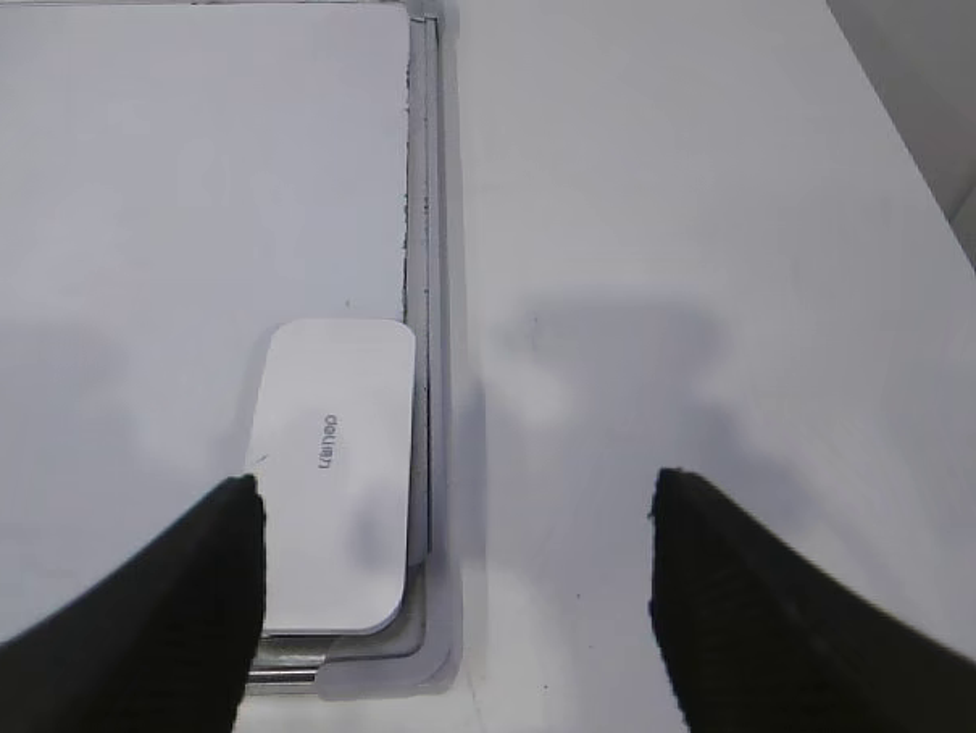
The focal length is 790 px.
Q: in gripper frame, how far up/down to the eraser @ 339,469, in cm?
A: 8.2 centimeters down
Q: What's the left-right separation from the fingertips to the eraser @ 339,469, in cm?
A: 4.0 centimeters left
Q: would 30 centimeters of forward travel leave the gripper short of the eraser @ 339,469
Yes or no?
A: No
